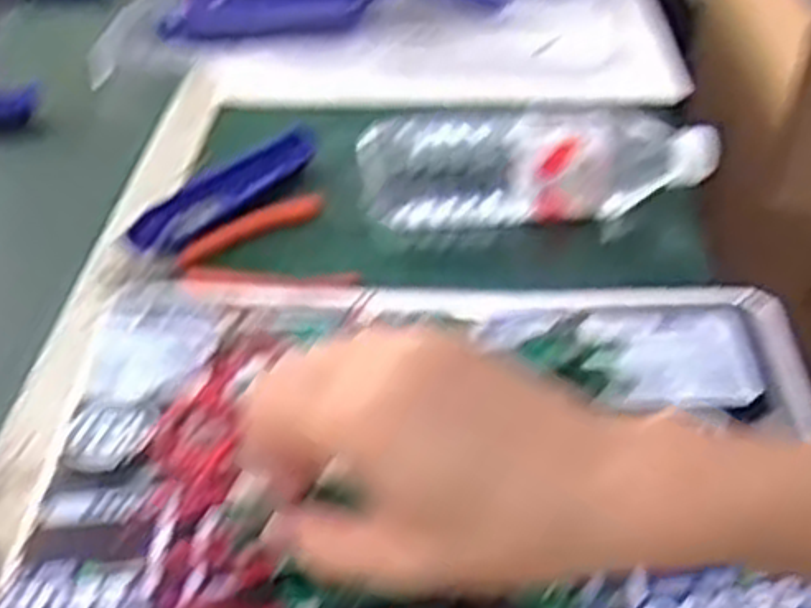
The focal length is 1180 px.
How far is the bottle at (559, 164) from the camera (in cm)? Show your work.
Endpoints: (359, 178), (719, 157)
True size ≈ 23.6 cm
Apparent size = √((719 − 359)² + (178 − 157)²) = 361 px
Distance from the camera = focal length × true size ÷ apparent size = 1180 × 23.6 ÷ 361 = 77.1 cm
